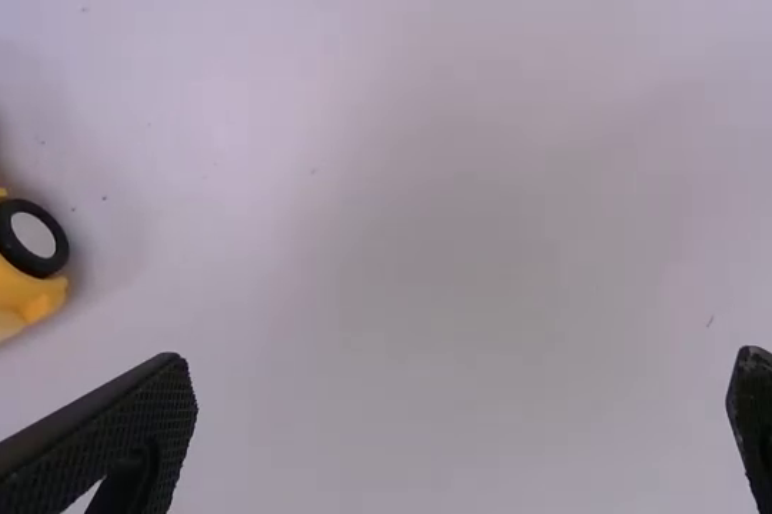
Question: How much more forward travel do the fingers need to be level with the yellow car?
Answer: 0.072 metres

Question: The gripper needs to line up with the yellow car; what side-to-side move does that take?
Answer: left 0.130 metres

